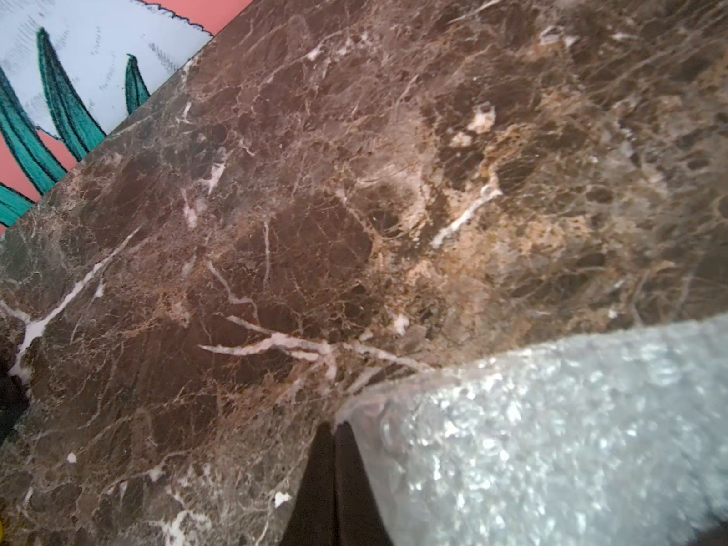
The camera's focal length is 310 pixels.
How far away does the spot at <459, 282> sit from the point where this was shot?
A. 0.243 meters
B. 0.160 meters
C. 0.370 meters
B
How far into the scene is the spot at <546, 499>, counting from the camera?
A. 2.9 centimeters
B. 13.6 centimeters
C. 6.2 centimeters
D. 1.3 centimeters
B
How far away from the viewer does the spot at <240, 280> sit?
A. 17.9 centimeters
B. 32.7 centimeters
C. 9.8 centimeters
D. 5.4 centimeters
A
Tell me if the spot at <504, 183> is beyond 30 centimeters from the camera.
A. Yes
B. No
B
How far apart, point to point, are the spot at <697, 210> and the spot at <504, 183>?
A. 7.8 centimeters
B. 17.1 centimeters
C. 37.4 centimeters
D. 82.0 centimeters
A
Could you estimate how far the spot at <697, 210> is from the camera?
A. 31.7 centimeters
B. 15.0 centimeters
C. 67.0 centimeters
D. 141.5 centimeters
B
